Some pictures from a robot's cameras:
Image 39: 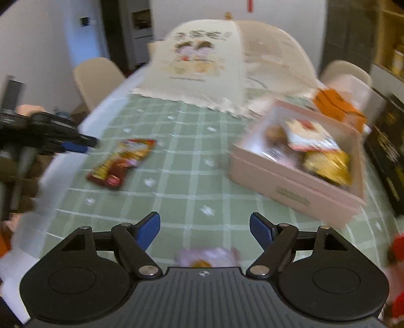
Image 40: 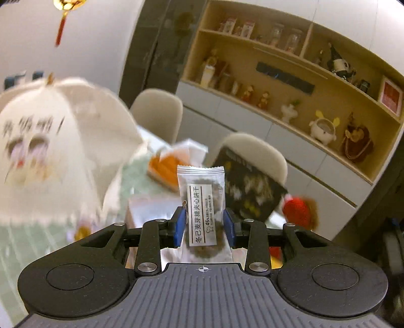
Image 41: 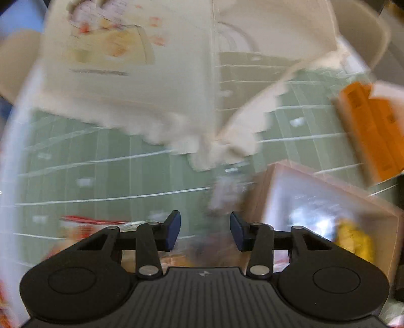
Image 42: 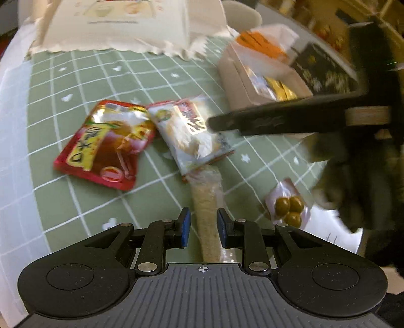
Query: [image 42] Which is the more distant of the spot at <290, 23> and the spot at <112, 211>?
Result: spot at <290, 23>
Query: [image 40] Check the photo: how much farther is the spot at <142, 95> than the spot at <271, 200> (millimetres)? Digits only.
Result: 680
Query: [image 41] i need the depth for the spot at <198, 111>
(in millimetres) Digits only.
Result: 198
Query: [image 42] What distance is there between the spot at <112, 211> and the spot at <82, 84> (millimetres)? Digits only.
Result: 212
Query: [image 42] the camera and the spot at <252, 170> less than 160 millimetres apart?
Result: no
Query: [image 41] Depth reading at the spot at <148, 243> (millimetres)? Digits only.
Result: 71
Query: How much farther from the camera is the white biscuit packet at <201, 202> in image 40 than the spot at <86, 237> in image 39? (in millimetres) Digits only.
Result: 82
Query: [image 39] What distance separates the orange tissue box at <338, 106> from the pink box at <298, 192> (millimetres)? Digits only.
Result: 307
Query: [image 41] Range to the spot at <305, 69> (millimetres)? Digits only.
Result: 267
